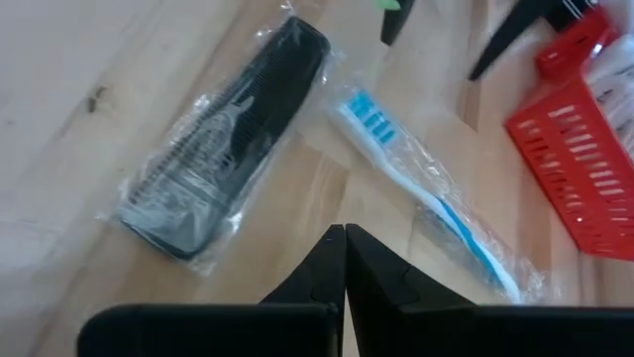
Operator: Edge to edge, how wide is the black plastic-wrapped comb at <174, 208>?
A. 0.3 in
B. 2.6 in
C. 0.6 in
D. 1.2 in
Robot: D. 1.2 in
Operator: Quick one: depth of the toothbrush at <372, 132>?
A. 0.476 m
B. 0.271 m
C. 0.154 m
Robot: C. 0.154 m
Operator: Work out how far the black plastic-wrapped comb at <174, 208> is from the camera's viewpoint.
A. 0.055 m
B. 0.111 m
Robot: B. 0.111 m
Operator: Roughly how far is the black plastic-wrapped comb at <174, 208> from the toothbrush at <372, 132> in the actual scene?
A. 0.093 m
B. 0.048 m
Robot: A. 0.093 m
